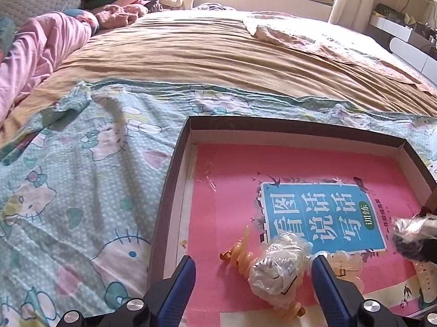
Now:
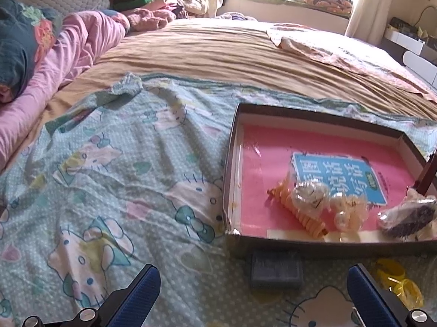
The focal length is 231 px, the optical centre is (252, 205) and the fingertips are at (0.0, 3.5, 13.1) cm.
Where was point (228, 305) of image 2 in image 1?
out of view
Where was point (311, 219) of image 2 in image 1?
[278, 307]
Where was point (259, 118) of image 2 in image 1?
[216, 134]
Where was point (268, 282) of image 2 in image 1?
out of view
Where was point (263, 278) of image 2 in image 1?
out of view
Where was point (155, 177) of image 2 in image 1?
[86, 232]
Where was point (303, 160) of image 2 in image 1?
[275, 193]
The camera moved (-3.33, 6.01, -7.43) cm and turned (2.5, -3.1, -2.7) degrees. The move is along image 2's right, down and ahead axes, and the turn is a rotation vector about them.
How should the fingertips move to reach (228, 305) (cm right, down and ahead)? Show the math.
Match in image 1: out of view, so can't triangulate
Depth by eye ≈ 17.3 cm
Right of the camera ≈ -1.9 cm
Down from the camera ≈ 8.1 cm
From the fingertips = (right, down, depth) - fingertips = (-1.9, 8.1, 17.3) - (0.0, 3.5, 13.1) = (-1.9, 4.6, 4.2) cm
Is that point where the fingertips would close? no
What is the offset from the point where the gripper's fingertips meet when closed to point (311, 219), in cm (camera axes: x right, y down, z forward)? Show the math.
Match in image 1: (278, 307)
Lens distortion: small
With the camera's turn undone = (278, 307) rotated by (-2.5, 3.1, 2.7) degrees = (286, 322)
Parallax in y = 322 - 219 = 103 px
Pixels from centre = 322 - 205 = 117 px
Depth = (focal length × move down - pixels from centre × move ahead) / parallax = (231 × 6.01 - 117 × (-7.43)) / 103 = (1388.31 - (-869.31)) / 103 = 2257.62 / 103 = 21.9 cm
Right of the camera ≈ 5.8 cm
Down from the camera ≈ 1.4 cm
From the fingertips = (right, down, depth) - fingertips = (5.8, 1.4, 21.9) - (0.0, 3.5, 13.1) = (5.8, -2.1, 8.8) cm
Is that point where the fingertips would close? no
